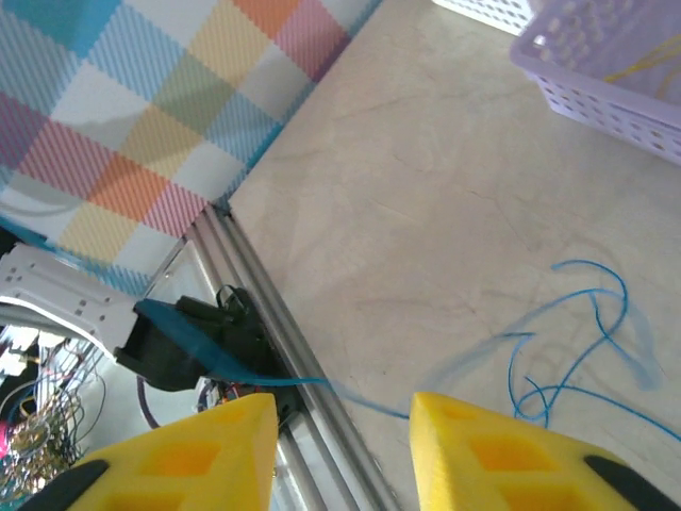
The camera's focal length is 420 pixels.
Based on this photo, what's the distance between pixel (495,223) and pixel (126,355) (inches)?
That's roughly 14.0 inches.
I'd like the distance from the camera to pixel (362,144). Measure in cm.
It's roughly 51.2 centimeters from the lens.
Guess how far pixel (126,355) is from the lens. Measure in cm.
About 38.5 centimeters.
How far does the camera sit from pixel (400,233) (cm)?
Pixel (400,233) sits about 42.6 centimeters away.
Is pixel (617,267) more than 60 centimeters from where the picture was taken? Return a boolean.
False
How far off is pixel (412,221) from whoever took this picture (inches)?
I'd say 16.6 inches.
